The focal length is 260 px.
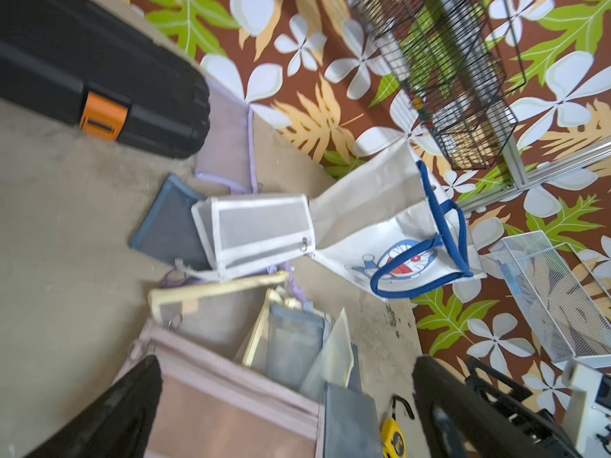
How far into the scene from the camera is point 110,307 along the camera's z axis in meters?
0.247

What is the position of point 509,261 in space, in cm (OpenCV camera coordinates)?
(48.9, 7.3, 65.5)

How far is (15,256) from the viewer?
0.207 m

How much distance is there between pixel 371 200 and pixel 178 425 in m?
0.414

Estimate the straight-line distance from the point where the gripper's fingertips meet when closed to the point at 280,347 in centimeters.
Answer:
25.5

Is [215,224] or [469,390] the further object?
[215,224]

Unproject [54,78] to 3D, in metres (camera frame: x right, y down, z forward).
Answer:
(-0.237, -0.133, 0.223)

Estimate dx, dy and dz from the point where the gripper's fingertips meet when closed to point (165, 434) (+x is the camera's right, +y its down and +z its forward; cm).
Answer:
(-11.1, 11.3, 11.4)

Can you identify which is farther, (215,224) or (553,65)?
(553,65)

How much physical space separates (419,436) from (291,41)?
820 mm

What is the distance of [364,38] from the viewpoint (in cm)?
48.5

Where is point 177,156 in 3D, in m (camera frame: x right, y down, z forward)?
(-0.182, -0.096, 0.350)

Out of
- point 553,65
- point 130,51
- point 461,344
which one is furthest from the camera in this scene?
point 461,344

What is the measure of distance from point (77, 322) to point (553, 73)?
87.4cm

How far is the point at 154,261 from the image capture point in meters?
0.292

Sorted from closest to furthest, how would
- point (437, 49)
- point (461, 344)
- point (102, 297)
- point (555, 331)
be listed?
point (102, 297) < point (437, 49) < point (555, 331) < point (461, 344)

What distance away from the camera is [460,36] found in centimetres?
46.2

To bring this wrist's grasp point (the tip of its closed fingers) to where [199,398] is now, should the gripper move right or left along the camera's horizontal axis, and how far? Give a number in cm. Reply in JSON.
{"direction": "left", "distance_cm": 9.4}

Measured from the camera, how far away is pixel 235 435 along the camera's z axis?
0.241 metres

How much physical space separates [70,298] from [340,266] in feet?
1.463

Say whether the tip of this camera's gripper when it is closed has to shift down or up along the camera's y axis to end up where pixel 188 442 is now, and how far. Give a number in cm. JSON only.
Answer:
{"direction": "down", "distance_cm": 12.4}

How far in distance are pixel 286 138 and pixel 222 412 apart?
0.567 meters

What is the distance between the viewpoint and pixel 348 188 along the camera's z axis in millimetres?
536

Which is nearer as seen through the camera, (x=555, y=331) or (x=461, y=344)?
(x=555, y=331)

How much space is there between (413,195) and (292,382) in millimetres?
318

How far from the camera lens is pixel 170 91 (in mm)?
318

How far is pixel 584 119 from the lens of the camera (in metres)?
0.652
